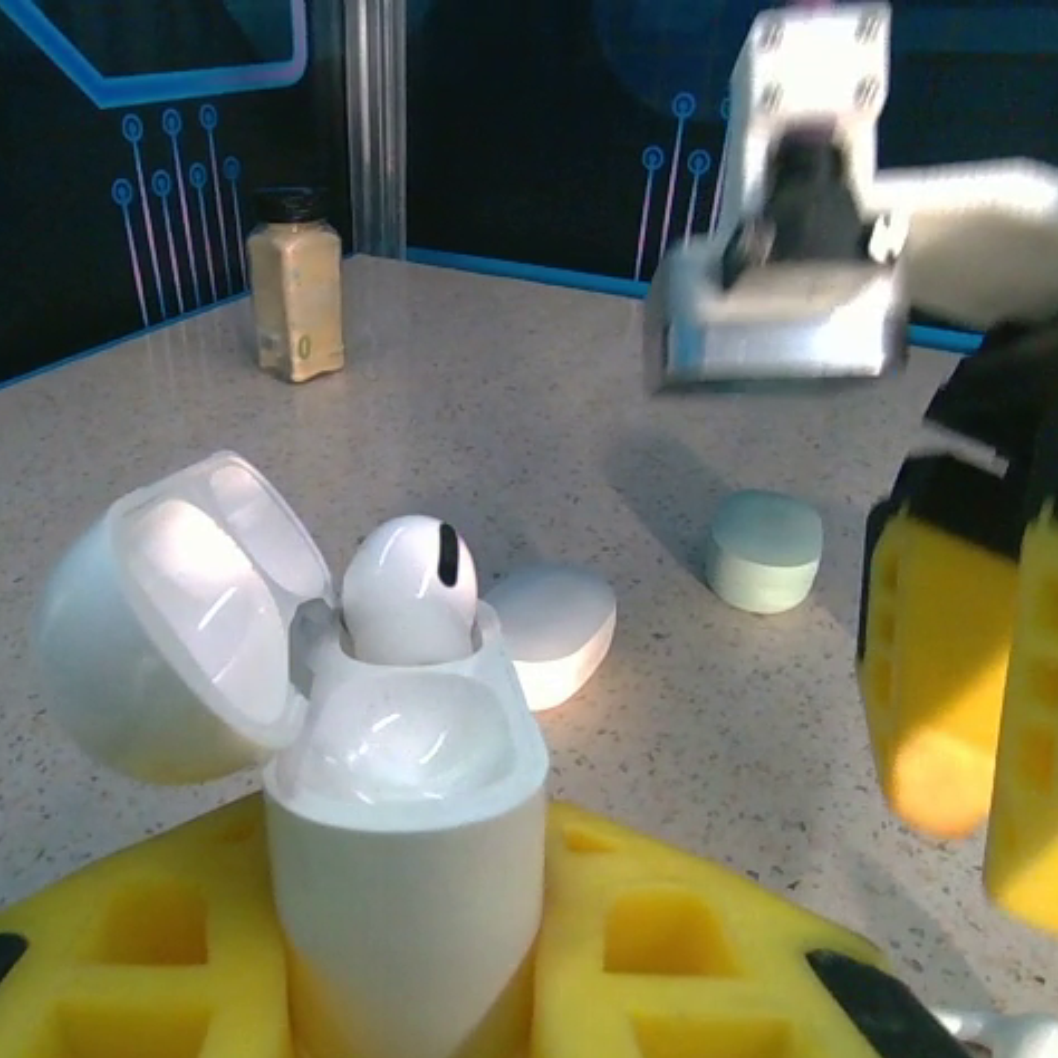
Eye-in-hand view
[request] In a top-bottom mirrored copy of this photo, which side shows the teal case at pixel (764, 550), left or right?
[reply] Right.
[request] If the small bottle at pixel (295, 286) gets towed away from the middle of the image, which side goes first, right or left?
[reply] Left.
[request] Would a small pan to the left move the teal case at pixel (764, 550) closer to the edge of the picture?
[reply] Yes.
